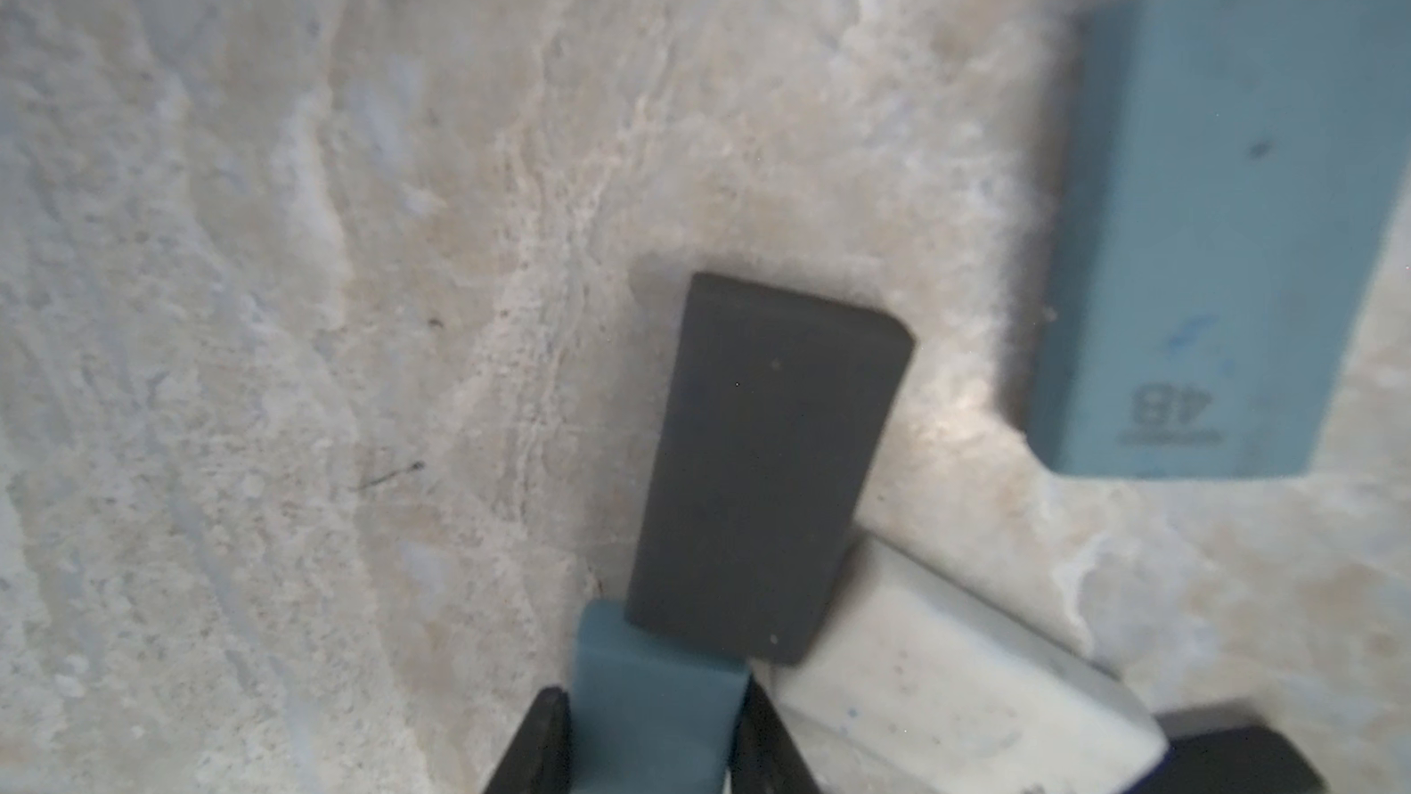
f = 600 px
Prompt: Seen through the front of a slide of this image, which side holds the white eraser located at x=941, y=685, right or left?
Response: Right

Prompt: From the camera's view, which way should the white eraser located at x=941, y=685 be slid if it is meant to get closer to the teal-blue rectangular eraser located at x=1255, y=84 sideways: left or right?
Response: Right

